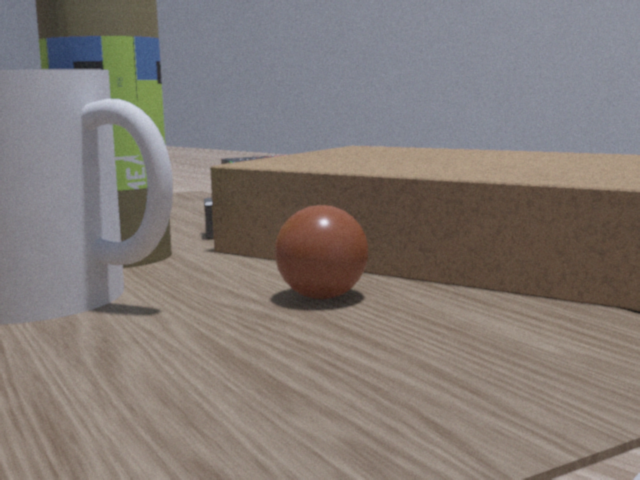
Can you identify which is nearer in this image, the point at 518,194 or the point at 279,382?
the point at 279,382

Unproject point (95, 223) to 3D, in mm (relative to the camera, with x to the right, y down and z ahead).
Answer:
(-93, -7, 328)

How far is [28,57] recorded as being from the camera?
14.891 ft

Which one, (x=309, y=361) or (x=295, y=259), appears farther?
(x=295, y=259)

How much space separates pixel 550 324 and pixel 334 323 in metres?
0.081

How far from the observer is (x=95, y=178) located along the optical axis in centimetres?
32.6

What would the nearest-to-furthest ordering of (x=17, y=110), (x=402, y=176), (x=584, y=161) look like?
(x=17, y=110), (x=402, y=176), (x=584, y=161)

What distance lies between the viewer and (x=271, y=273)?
0.385 metres

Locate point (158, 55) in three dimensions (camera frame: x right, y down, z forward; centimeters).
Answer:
(-8.3, -9.5, 40.8)

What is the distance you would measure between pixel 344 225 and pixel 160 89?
14.7cm

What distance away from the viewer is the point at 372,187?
0.371m

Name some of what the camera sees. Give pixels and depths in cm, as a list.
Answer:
- mug (69, 193): 31.5 cm

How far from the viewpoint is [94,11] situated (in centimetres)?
37.7

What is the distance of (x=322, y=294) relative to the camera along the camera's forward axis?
0.326m

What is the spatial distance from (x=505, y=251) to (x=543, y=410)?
127 millimetres

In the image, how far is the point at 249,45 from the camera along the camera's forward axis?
367.7 cm

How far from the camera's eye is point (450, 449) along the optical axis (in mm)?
198

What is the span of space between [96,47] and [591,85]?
2.768m
